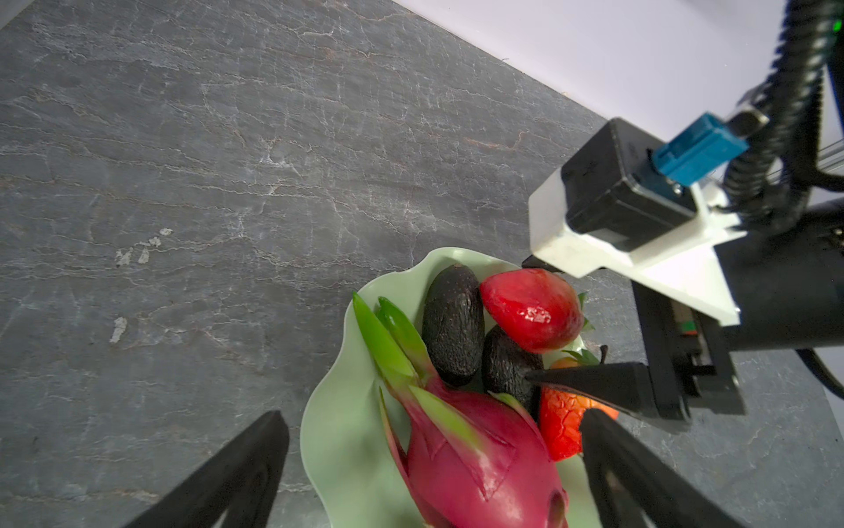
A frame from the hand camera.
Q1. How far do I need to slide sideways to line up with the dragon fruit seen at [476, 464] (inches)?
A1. 1.1in to the right

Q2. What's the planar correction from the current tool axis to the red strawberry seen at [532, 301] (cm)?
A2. 7.1cm to the right, 2.2cm down

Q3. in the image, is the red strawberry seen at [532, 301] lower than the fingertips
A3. no

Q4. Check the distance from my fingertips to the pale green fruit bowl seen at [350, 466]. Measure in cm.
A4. approx. 9.7cm

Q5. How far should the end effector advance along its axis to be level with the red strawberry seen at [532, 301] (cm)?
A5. approx. 10.0cm

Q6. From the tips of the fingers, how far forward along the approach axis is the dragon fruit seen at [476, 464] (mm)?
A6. approx. 33mm

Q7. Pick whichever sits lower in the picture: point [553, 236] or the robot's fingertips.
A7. the robot's fingertips

